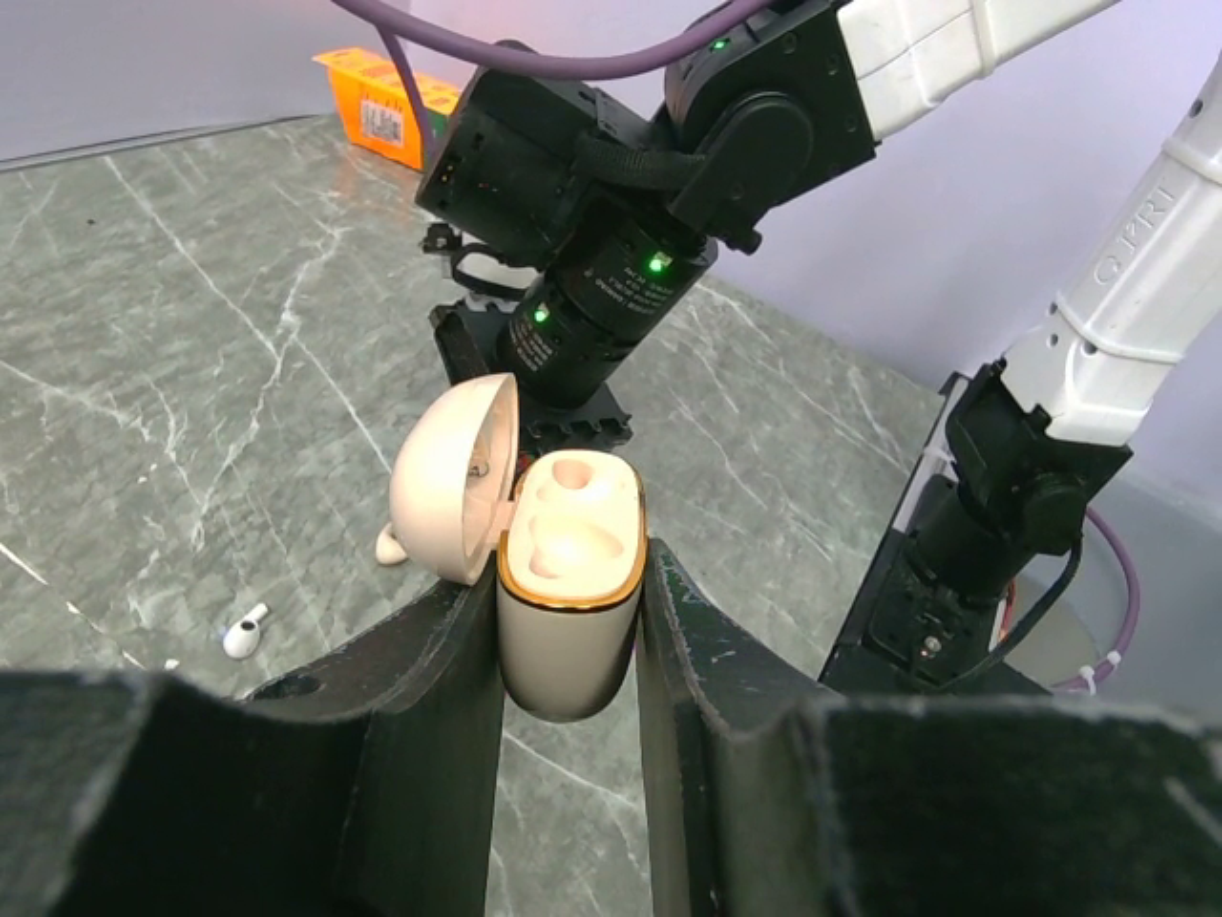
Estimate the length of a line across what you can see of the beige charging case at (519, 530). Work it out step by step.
Actual size ≈ 4.5 cm
Opposite edges: (416, 427), (631, 642)
Size in pixels = √((631 - 416)² + (642 - 427)²) = 304 px
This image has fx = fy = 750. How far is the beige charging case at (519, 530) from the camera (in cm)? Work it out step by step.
Distance from the camera = focal length · actual size / size in pixels = 750 · 4.5 / 304 = 11.1 cm
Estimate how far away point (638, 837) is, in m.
0.33
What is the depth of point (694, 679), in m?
0.08
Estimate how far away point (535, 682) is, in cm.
11.3
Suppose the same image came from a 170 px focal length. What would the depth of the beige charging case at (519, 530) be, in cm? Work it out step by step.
Distance from the camera = focal length · actual size / size in pixels = 170 · 4.5 / 304 = 2.5 cm
